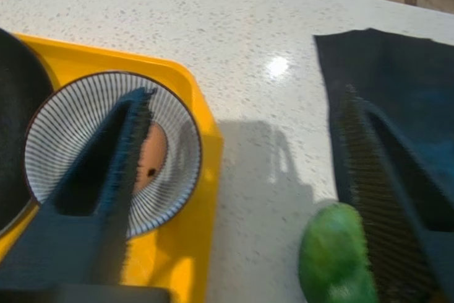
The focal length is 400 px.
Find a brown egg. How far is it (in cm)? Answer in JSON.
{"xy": [158, 144], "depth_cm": 27.0}
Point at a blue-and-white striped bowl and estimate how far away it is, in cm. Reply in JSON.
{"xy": [73, 111], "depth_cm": 27.3}
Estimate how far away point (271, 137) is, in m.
0.330
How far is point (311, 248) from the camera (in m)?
0.281
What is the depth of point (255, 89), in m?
0.342
